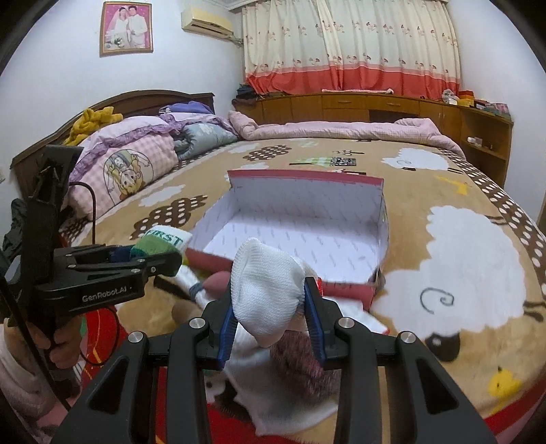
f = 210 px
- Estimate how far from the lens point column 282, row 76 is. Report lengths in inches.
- Around 90.0 inches.
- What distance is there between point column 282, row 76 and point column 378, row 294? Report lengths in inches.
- The distance is about 117.1 inches.
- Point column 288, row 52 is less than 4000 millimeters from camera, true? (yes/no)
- yes
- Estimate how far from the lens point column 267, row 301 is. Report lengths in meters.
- 0.093 meters.
